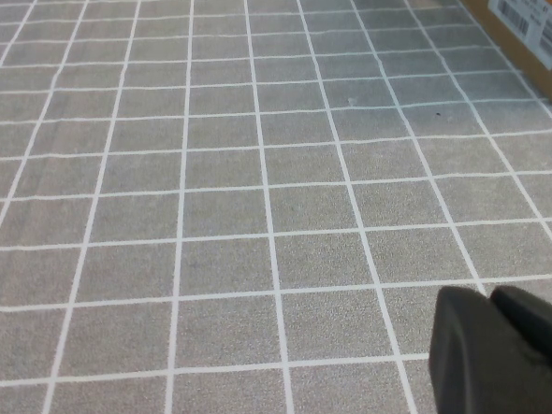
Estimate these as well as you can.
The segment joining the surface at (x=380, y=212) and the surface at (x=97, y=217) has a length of 16 centimeters.
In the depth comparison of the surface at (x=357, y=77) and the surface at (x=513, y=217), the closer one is the surface at (x=513, y=217).
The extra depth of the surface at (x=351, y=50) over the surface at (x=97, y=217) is 15 centimeters.
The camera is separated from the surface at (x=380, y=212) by 32 centimeters.
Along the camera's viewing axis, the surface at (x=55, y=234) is 30 centimeters out.
